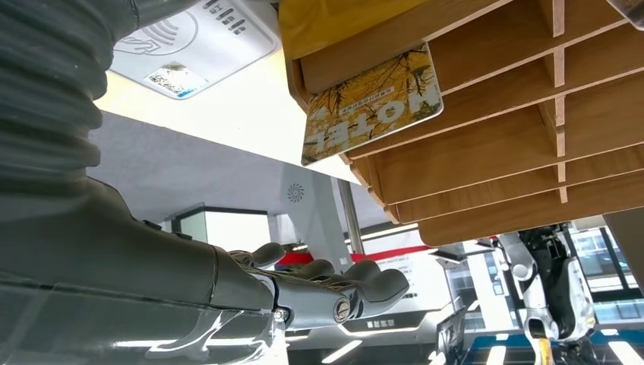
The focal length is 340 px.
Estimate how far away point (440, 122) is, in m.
0.17
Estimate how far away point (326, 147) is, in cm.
12.9
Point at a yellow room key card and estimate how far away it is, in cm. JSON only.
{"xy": [387, 99], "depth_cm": 12.7}
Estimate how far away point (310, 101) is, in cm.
15.7
